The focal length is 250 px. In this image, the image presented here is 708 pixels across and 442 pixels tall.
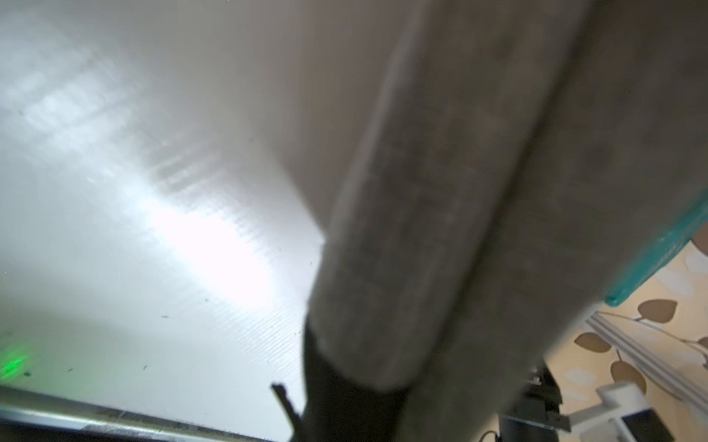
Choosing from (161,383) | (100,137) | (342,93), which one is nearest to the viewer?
(100,137)

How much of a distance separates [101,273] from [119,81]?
0.231 ft

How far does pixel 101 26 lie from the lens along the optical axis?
2.64 inches

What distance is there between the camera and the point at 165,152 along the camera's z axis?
0.09 metres

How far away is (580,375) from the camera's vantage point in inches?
28.86

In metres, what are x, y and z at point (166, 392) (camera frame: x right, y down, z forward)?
(-0.109, 0.095, 0.144)

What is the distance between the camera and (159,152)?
0.284 feet

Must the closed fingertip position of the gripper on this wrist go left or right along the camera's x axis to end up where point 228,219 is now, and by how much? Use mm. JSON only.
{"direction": "left", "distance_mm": 55}

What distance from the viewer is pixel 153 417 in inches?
5.92

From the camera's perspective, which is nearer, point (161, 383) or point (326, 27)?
point (326, 27)

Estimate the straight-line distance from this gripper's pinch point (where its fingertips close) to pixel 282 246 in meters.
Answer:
0.06

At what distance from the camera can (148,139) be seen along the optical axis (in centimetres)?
8.3

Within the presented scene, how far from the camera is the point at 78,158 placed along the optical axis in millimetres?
78

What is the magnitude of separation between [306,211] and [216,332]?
84 millimetres

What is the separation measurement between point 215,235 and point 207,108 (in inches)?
1.98

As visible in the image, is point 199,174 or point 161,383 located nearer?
point 199,174

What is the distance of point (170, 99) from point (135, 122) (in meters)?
0.01

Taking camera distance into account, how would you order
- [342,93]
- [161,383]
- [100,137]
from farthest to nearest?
1. [161,383]
2. [342,93]
3. [100,137]

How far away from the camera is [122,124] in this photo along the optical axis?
0.08m

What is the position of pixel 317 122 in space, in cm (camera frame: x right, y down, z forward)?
(-1.5, -3.9, 10.6)

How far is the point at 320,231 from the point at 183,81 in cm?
8.2

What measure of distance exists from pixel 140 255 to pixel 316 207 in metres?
0.07

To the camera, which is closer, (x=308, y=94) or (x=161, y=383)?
(x=308, y=94)

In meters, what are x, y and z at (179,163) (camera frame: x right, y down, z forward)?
(-0.064, -0.019, 0.091)

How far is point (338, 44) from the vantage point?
0.09 metres

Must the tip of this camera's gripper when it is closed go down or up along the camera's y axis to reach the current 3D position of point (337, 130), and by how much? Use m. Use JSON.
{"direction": "up", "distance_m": 0.088}

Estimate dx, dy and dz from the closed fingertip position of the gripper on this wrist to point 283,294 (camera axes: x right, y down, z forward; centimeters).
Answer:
(-4.2, -0.9, 5.2)
